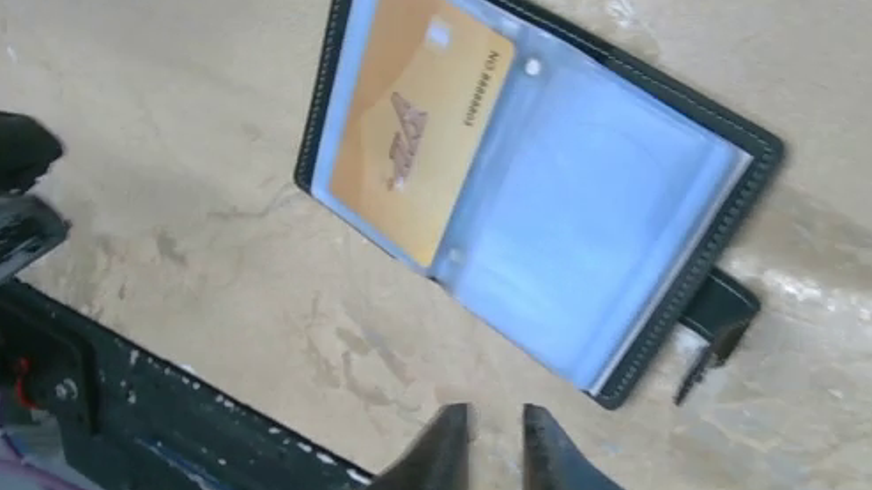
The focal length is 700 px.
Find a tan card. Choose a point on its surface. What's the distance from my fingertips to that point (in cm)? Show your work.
Where the fingertips would meet: at (495, 420), depth: about 14.9 cm
Tan card: at (436, 64), depth: about 22.2 cm
Forward = object depth - fingertip depth = 22.2 - 14.9 = 7.3 cm
Right of the fingertips: about -2.0 cm
Down from the fingertips: about -10.5 cm
Distance = sqrt(forward^2 + right^2 + down^2) = sqrt(7.3^2 + (-2.0)^2 + (-10.5)^2) = 12.9 cm
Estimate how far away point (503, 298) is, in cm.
24.4
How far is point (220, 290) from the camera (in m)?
0.337
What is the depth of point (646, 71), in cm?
19.8
